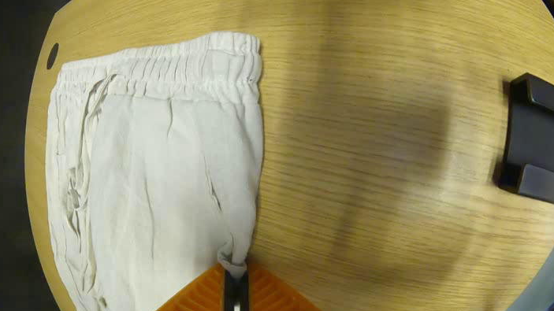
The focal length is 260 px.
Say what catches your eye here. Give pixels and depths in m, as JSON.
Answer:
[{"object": "white trousers", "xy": [155, 166], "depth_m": 0.158}]

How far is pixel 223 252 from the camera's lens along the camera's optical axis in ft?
0.458

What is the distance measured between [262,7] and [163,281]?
236 millimetres

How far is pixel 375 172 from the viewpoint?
12.0 cm

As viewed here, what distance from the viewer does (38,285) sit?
0.371 metres

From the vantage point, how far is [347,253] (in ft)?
0.412

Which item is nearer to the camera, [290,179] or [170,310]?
[170,310]

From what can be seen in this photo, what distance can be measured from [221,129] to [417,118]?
106 mm

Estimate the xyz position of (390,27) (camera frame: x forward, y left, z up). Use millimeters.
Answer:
(112, -66, 77)

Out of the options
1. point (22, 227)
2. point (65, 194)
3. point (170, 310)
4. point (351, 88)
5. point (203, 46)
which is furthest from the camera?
point (22, 227)

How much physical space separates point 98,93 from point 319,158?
20.5cm

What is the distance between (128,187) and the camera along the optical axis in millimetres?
166

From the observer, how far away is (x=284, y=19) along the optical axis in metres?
0.135

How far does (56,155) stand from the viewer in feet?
0.784

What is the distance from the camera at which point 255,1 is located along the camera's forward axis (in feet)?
0.464

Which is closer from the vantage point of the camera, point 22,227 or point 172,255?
point 172,255

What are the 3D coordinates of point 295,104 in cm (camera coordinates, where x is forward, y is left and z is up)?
(13.5, -1.0, 3.1)

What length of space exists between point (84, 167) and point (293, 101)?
217mm
